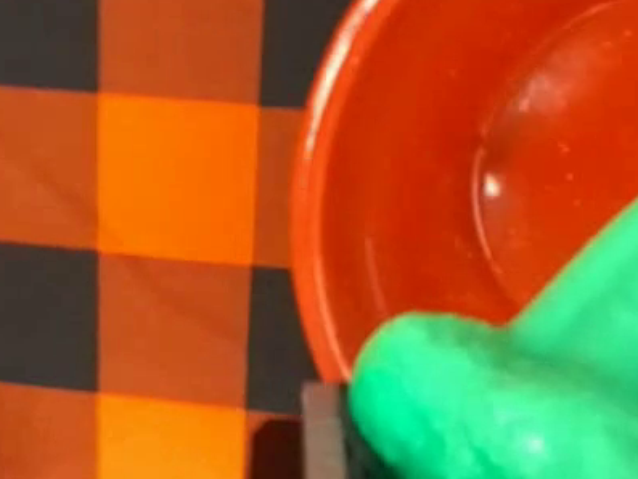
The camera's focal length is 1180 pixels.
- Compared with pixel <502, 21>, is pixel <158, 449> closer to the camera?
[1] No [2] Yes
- [1]
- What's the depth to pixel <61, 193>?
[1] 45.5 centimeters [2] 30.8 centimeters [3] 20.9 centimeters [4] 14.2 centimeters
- [2]
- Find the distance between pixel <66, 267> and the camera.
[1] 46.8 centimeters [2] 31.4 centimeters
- [2]
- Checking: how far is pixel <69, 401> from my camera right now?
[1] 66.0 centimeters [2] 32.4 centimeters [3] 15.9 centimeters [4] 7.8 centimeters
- [2]
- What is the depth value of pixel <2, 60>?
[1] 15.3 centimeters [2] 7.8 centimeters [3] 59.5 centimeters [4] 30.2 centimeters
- [4]
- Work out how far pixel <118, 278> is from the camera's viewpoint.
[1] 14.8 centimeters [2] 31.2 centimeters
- [2]
